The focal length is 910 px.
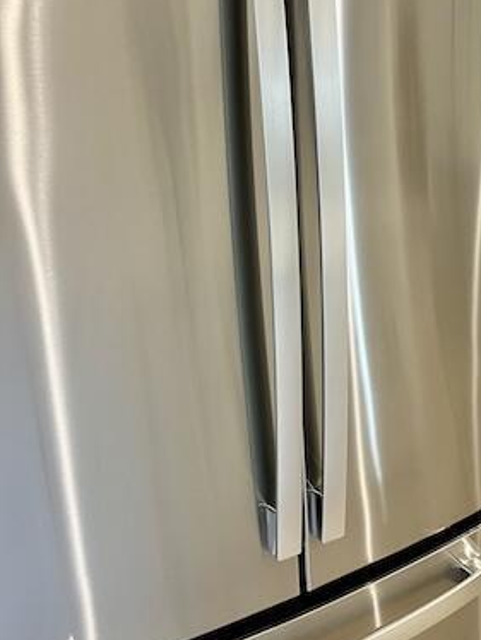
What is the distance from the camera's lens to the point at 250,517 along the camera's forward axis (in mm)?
1123

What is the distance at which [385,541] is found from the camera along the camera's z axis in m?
1.26

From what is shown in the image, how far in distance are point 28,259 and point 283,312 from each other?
0.29 meters

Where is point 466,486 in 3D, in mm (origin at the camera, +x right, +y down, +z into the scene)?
(337, 249, 1344)

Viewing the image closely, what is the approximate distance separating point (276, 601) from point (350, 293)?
16.1 inches

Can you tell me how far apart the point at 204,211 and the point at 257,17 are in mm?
211

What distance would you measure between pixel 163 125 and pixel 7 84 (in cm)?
16

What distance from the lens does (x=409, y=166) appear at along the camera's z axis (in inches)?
44.8

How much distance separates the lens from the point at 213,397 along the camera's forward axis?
1.05 meters

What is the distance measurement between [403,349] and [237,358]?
26cm

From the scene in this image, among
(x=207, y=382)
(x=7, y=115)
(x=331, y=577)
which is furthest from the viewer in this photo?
(x=331, y=577)

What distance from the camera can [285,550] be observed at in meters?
1.13

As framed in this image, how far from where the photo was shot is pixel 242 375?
1060mm

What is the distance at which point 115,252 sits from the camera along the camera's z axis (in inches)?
37.7

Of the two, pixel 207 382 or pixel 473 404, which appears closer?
pixel 207 382

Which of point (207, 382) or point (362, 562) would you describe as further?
point (362, 562)

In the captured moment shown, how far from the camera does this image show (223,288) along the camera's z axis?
102 cm

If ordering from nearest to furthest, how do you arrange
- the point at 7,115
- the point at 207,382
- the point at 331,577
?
1. the point at 7,115
2. the point at 207,382
3. the point at 331,577

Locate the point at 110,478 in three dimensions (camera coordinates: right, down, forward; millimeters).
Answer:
(-142, 173, 1013)

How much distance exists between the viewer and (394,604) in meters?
1.30

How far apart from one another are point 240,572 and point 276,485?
0.13 m

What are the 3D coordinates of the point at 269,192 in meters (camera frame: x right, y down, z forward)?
(0.03, -0.14, 1.00)

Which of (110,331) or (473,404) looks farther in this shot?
(473,404)
